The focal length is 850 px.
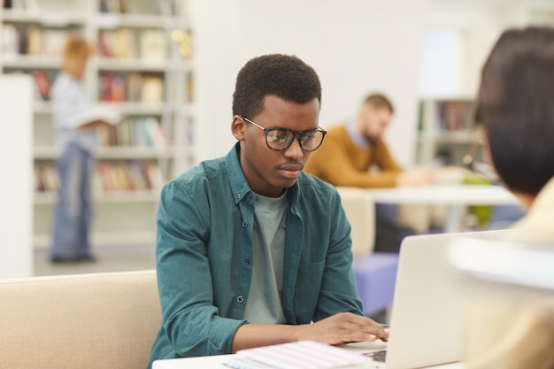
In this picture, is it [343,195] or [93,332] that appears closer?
[93,332]

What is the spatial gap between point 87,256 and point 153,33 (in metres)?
2.08

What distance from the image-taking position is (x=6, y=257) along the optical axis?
4207mm

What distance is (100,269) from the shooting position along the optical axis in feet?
20.3

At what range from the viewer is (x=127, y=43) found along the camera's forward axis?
7.27 m

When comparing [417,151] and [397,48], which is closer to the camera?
[397,48]

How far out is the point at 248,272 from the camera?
1.71 m

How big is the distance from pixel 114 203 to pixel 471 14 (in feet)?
15.4

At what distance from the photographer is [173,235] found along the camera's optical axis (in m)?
1.63

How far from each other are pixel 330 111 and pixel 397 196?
163 cm

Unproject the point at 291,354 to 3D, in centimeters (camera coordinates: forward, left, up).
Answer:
(132, -2, -26)

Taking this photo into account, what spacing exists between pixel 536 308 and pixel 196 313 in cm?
101

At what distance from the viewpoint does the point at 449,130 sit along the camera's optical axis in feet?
29.8

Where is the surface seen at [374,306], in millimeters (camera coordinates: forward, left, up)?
(3938, -455, -568)

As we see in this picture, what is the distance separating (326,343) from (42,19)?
603cm

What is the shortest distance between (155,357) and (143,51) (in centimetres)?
596

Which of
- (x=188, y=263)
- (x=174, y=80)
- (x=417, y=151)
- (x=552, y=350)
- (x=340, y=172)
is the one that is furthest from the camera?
(x=417, y=151)

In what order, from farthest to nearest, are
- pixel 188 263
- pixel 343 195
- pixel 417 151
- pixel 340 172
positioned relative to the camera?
pixel 417 151 → pixel 340 172 → pixel 343 195 → pixel 188 263

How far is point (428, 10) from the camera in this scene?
9414mm

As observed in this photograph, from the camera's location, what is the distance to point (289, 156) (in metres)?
1.69

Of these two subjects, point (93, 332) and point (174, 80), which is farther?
point (174, 80)

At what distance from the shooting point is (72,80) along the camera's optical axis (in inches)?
252

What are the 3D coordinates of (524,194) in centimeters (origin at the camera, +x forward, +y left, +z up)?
(90, -26, -1)
